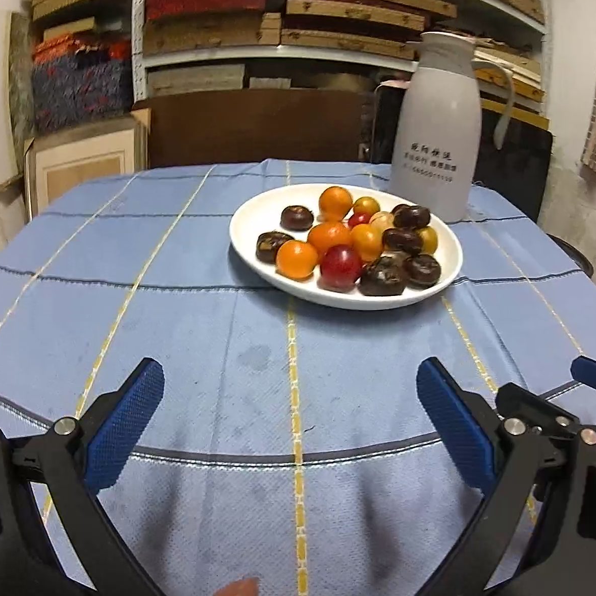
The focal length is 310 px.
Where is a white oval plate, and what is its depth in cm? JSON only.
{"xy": [243, 241], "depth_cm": 31.4}
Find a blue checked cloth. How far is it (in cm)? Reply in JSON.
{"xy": [192, 346], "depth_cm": 23.3}
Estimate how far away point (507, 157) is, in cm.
126.2
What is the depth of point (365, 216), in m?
0.361
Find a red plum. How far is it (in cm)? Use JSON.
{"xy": [340, 265], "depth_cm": 26.6}
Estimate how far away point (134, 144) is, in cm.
100.7
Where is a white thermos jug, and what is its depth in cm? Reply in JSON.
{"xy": [437, 126], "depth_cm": 36.8}
